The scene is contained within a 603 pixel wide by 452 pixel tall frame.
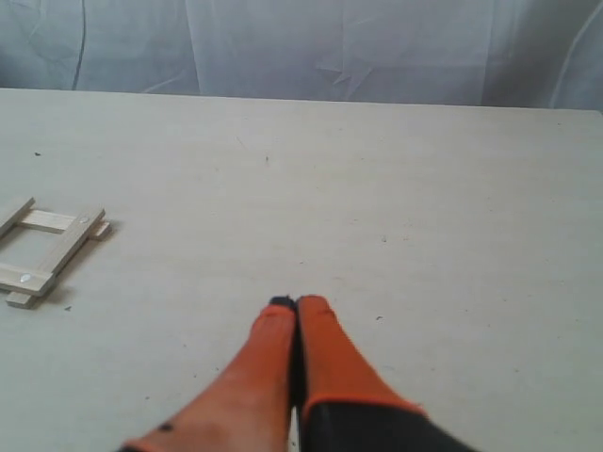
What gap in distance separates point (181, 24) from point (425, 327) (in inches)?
24.26

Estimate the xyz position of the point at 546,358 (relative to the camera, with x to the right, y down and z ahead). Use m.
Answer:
(0.162, 0.100, 0.309)

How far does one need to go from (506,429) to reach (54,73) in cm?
86.6

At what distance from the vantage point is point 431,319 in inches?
13.23

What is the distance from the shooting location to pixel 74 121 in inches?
24.16

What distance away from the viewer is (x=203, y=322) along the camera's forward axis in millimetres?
334

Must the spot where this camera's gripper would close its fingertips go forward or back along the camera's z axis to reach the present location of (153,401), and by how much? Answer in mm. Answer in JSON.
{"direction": "forward", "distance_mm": 165}

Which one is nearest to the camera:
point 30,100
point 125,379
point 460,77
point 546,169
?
point 125,379

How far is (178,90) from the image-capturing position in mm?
809

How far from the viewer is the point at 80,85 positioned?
32.81 inches

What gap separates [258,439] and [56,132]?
617mm

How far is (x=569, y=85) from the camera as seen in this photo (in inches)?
28.19

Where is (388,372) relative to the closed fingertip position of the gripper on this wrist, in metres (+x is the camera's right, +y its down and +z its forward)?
(0.057, 0.075, 0.181)

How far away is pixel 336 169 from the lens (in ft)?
1.669

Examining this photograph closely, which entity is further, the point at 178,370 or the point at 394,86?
the point at 394,86

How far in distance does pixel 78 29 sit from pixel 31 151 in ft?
1.055

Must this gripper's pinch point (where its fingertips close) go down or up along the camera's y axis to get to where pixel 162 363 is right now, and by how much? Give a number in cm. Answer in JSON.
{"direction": "down", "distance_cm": 7.2}

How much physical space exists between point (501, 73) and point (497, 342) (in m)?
0.521

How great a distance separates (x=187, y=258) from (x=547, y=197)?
350mm

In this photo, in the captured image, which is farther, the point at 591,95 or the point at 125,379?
the point at 591,95

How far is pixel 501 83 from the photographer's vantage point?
722mm

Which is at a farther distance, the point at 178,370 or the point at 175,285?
the point at 175,285

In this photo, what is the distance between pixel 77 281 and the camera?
1.211ft

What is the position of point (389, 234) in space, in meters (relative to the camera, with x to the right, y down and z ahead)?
(0.080, 0.025, 0.415)

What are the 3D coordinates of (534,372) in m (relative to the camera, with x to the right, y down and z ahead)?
(0.150, 0.107, 0.300)

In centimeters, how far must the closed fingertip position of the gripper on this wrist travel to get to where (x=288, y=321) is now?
2.2

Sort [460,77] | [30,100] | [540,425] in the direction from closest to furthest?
1. [540,425]
2. [30,100]
3. [460,77]
